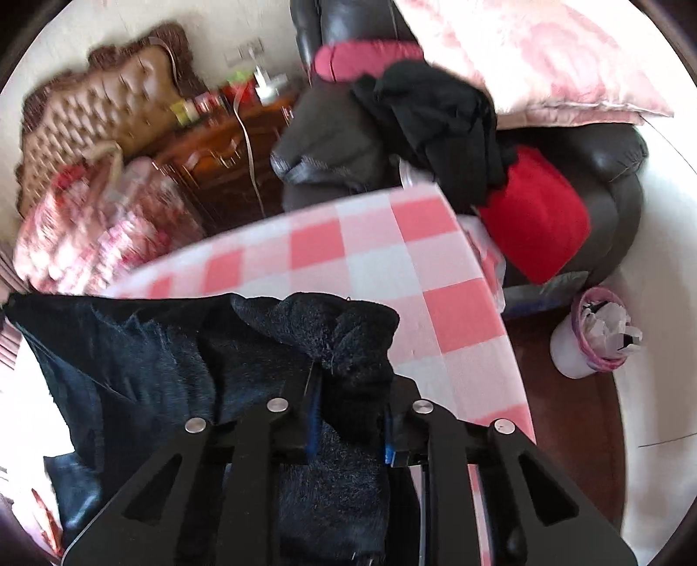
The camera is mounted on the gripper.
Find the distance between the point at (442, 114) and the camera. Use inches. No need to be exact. 15 in, roughly.
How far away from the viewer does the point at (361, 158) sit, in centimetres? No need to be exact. Roughly 42 cm from the viewpoint.
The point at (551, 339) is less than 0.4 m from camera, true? No.
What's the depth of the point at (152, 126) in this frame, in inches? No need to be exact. It's roughly 34 in from the lens.
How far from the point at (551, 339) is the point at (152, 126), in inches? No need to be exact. Best guess: 76 in.
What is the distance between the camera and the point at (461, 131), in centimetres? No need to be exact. About 38 cm.
